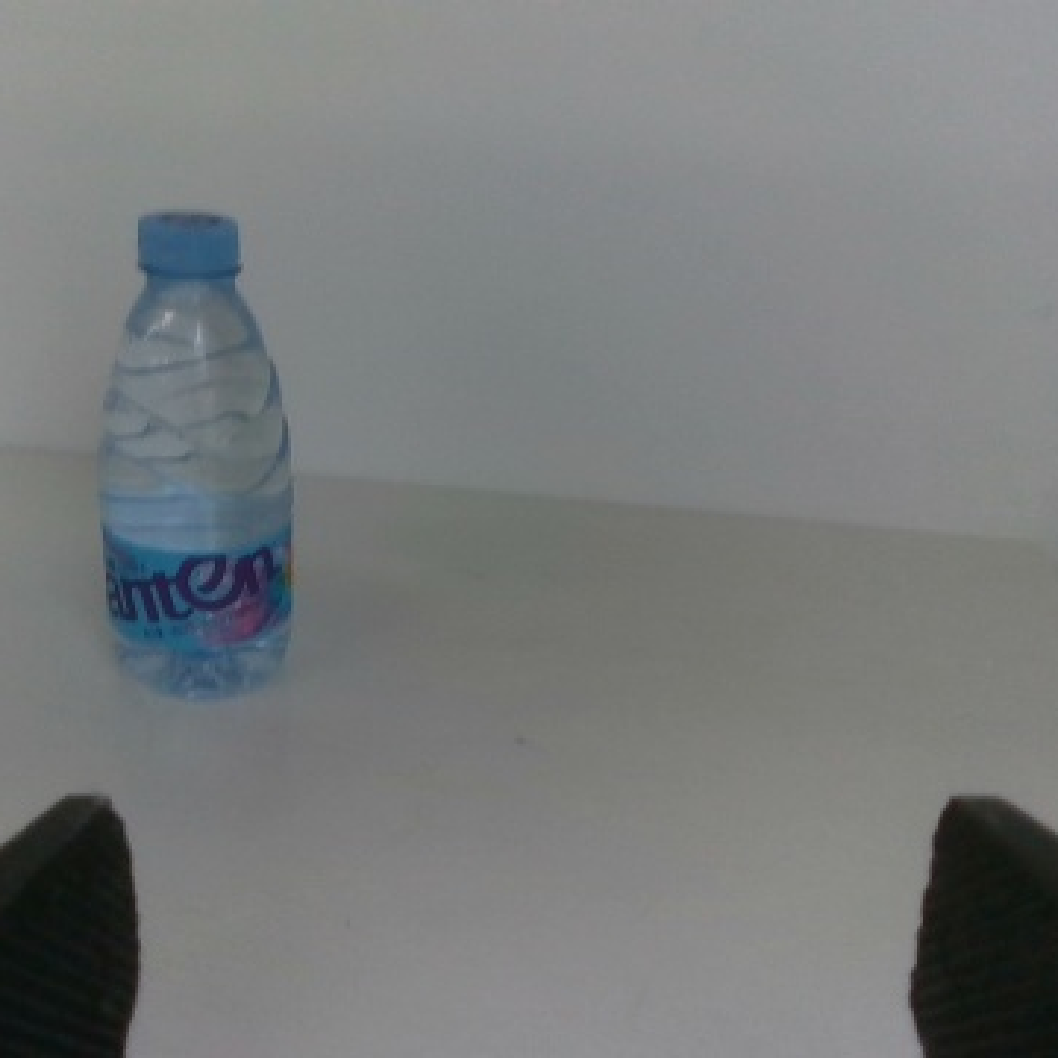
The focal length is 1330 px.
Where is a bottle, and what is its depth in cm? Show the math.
Position in the image: (195, 436)
Endpoints: (196, 213), (196, 697)
Span in the image = 697 − 213 = 484 px
Physical span ≈ 17.0 cm
Distance = focal length × physical span ÷ span in the image = 1330 × 17.0 ÷ 484 = 46.7 cm
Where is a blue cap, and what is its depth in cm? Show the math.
Position in the image: (189, 239)
Endpoints: (139, 245), (239, 245)
Span in the image = 239 − 139 = 100 px
Physical span ≈ 3.2 cm
Distance = focal length × physical span ÷ span in the image = 1330 × 3.2 ÷ 100 = 42.6 cm
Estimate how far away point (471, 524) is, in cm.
63.6
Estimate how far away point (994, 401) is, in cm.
62.8
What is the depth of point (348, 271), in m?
0.63
